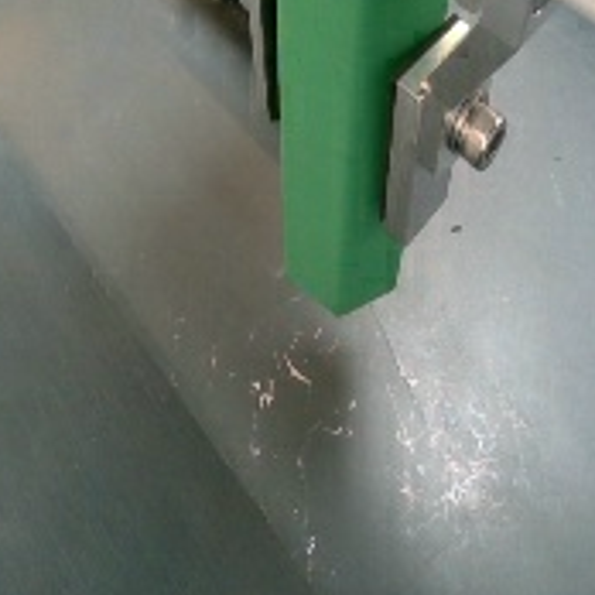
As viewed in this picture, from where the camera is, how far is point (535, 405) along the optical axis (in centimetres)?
21.1

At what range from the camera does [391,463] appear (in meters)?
0.207

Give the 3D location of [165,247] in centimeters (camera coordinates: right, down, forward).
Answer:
(-6.0, -1.7, 24.7)

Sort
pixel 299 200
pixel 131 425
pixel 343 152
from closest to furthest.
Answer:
pixel 343 152
pixel 299 200
pixel 131 425

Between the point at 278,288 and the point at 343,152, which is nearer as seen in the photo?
the point at 343,152

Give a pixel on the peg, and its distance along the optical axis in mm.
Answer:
[357, 87], 114 mm

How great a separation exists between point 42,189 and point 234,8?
0.423ft

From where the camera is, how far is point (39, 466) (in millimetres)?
163

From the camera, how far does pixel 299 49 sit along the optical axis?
11.8 cm

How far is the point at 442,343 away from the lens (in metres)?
0.223

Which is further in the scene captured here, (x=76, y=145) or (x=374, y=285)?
(x=76, y=145)

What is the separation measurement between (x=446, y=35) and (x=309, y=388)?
5.13 inches

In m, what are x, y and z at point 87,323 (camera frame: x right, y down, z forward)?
(-0.080, 0.007, 0.209)

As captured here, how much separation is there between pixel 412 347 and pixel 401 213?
0.328 feet

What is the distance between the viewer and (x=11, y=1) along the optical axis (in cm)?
31.5

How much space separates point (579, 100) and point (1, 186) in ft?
0.921

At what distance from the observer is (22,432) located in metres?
0.168

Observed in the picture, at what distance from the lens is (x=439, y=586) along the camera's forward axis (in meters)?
0.191
